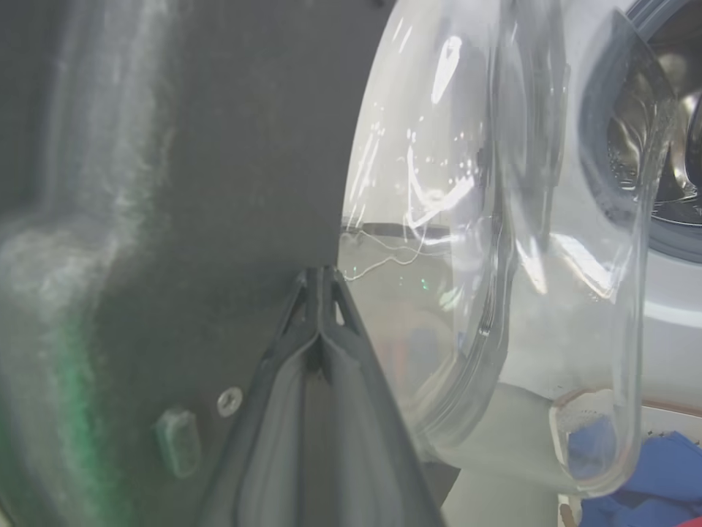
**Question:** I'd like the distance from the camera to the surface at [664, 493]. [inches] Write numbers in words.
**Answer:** sixteen inches

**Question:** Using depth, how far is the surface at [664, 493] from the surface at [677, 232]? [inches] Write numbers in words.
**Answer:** twelve inches

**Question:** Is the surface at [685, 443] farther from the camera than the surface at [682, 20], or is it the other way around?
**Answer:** the surface at [685, 443]

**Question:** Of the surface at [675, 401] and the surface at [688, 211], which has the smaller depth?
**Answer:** the surface at [688, 211]

